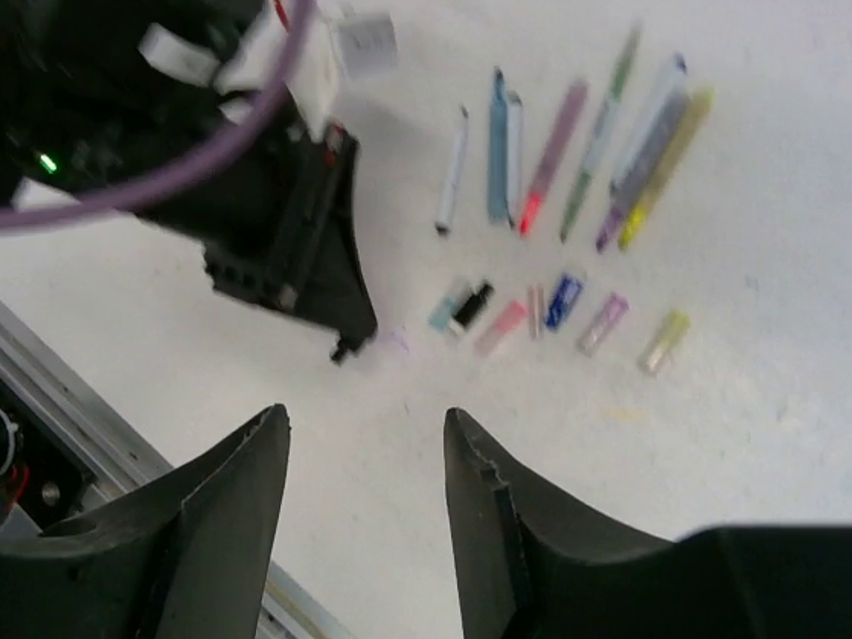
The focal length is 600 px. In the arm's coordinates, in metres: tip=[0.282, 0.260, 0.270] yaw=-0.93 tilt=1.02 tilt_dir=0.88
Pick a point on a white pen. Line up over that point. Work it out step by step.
White pen: pixel (672, 75)
Going straight down, the gripper lands at: (521, 413)
Offset right in the picture: about 0.097 m
Offset up in the picture: about 0.211 m
Picture right, in the arm's axes = (cos(yaw), sin(yaw)) = (cos(-0.93), sin(-0.93)) = (0.598, -0.802)
Picture up, in the arm's axes = (-sin(yaw), cos(yaw)) = (0.802, 0.598)
Move = offset right * picture right + offset up * picture up = 0.097 * (0.598, -0.802) + 0.211 * (0.802, 0.598) = (0.227, 0.048) m
Target = tip + move = (0.282, 0.260) + (0.227, 0.048) = (0.509, 0.308) m
Length of the move = sqrt(0.227^2 + 0.048^2) = 0.232 m
Lined up already (within 0.02 m)? 0.232 >= 0.02, so no
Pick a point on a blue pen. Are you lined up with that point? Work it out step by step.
Blue pen: pixel (500, 102)
Going straight down, the gripper lands at: (521, 413)
Offset right in the picture: about -0.011 m
Offset up in the picture: about 0.210 m
Picture right, in the arm's axes = (cos(yaw), sin(yaw)) = (cos(-0.93), sin(-0.93)) = (0.598, -0.802)
Picture up, in the arm's axes = (-sin(yaw), cos(yaw)) = (0.802, 0.598)
Move = offset right * picture right + offset up * picture up = -0.011 * (0.598, -0.802) + 0.210 * (0.802, 0.598) = (0.162, 0.134) m
Target = tip + move = (0.282, 0.260) + (0.162, 0.134) = (0.444, 0.394) m
Length of the move = sqrt(0.162^2 + 0.134^2) = 0.210 m
Lined up (within 0.02 m)? 0.210 >= 0.02, so no
